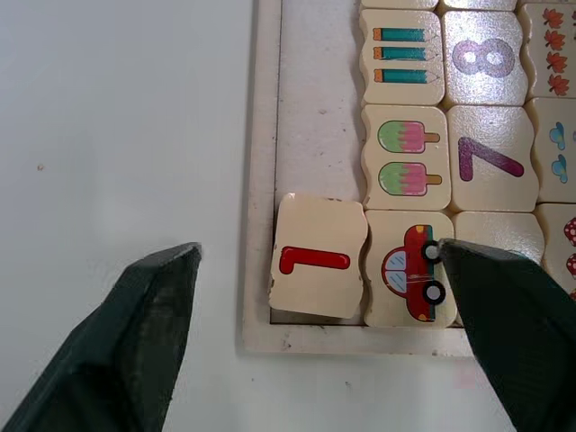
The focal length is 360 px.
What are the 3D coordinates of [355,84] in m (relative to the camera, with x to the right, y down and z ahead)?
(0.023, -0.045, 0.121)

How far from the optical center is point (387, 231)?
0.362ft

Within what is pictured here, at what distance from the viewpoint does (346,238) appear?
0.110 meters

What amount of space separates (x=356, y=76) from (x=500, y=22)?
54 mm

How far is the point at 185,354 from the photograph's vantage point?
10.8 centimetres

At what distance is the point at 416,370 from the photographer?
0.108 metres

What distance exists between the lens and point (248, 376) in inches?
4.22

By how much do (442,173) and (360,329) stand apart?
56mm

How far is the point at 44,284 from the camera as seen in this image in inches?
4.36

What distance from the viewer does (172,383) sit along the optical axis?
0.078 m

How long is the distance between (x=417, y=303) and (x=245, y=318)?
0.052 metres

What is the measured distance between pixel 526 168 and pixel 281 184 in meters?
0.079

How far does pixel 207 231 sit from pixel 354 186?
0.162 ft

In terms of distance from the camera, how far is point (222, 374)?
0.352ft

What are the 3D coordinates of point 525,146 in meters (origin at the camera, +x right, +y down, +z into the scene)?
(0.077, -0.023, 0.115)

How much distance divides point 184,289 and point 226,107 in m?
0.065

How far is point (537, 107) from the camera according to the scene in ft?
0.387

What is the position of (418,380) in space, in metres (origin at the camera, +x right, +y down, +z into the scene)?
(0.040, 0.050, 0.108)
